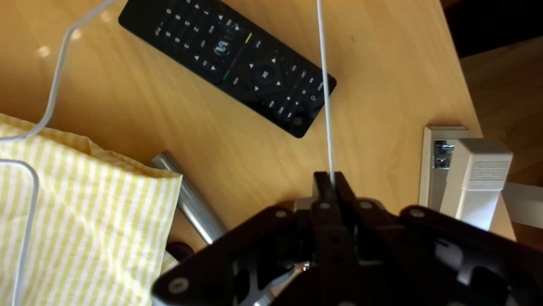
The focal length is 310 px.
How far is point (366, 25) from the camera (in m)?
0.26
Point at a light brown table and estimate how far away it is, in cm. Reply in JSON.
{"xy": [381, 106], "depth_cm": 27.2}
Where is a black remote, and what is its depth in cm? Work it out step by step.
Location: (238, 63)
Edge pixels: (207, 81), (247, 19)
Apparent span = sqrt((247 - 207)^2 + (81 - 19)^2) = 74 px
True span ≈ 5.6 cm
Distance = focal length * true span / apparent span = 310 * 5.6 / 74 = 23.5 cm
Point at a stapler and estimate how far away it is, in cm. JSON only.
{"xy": [475, 178], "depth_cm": 22.4}
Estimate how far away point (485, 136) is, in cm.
110.0
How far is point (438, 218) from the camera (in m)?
0.12
